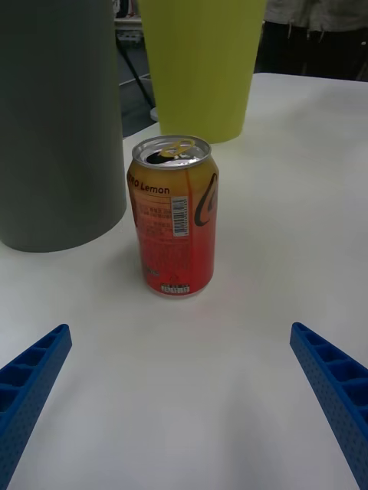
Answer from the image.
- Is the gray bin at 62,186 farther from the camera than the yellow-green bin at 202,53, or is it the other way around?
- The yellow-green bin.
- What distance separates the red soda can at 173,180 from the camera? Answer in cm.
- 18.9cm.
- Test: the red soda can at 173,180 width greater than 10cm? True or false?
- False.
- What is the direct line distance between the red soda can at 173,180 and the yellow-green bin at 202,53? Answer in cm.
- 32.8cm.
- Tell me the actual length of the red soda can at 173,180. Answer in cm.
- 12.7cm.
